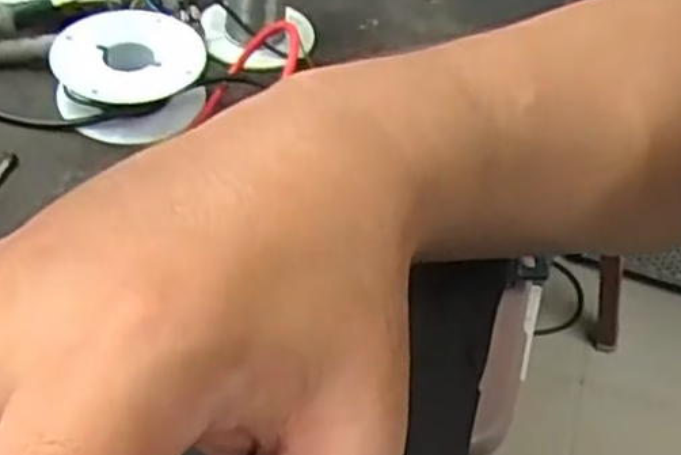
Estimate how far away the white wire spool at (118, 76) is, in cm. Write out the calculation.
Edges: (48, 65), (206, 65)
Real span: about 6.5 cm
Apparent span = 206 - 48 = 158 px
Focal length: about 850 px
Depth = focal length * real span / apparent span = 850 * 6.5 / 158 = 35.0 cm
